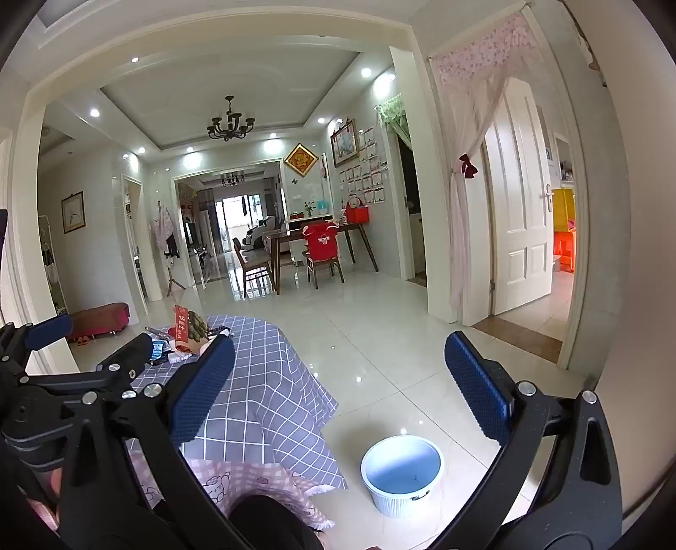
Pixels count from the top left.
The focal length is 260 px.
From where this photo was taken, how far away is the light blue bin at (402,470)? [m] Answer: 0.69
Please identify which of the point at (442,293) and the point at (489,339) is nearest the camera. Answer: point at (489,339)
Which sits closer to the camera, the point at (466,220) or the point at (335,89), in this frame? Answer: point at (466,220)
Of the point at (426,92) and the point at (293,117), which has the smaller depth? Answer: point at (426,92)
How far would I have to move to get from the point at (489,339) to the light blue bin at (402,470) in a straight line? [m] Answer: 1.15
